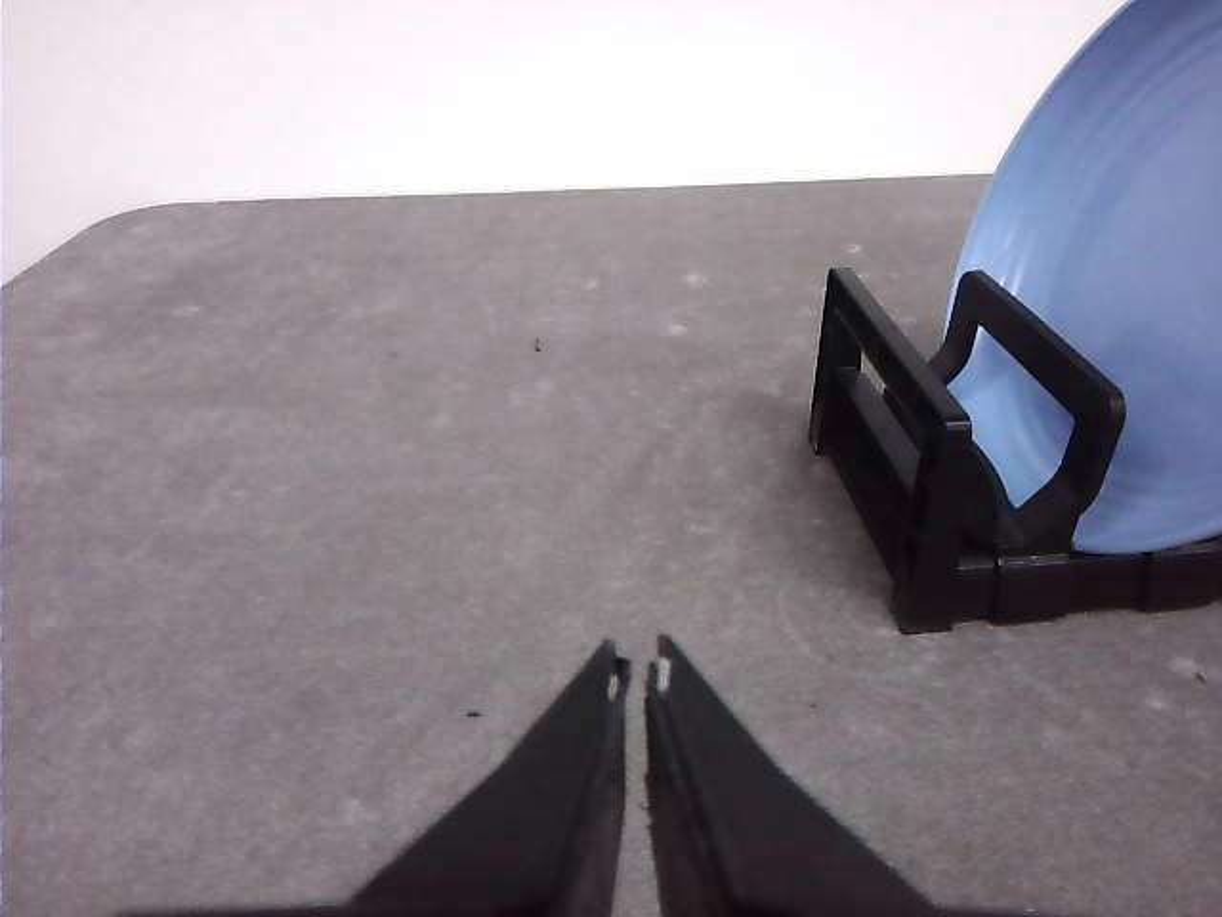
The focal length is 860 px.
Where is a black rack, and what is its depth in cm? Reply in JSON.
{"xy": [969, 554], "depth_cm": 28.0}
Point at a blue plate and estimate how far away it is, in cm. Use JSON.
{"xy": [1096, 224], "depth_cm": 33.4}
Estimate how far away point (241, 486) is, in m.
0.363
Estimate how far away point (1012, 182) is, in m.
0.360
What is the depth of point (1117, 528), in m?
0.270
